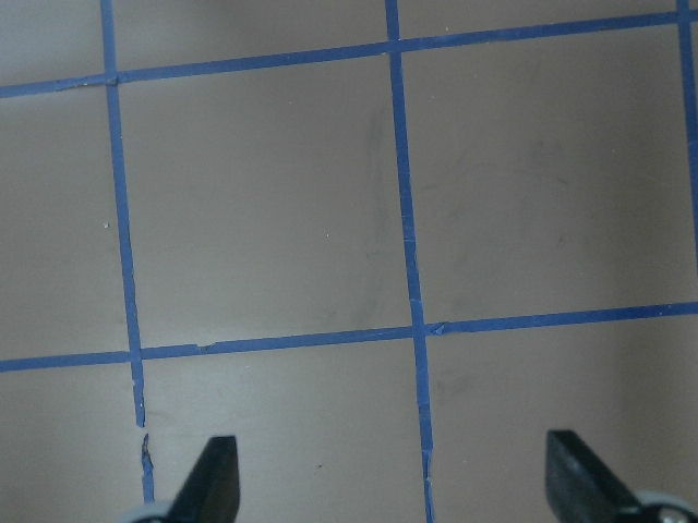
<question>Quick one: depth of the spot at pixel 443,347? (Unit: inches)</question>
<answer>16.8 inches</answer>
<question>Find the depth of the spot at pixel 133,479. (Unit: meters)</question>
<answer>0.441 meters</answer>
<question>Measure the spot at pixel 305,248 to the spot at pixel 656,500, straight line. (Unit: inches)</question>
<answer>14.3 inches</answer>
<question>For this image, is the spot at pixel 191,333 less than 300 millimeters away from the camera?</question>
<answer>no</answer>
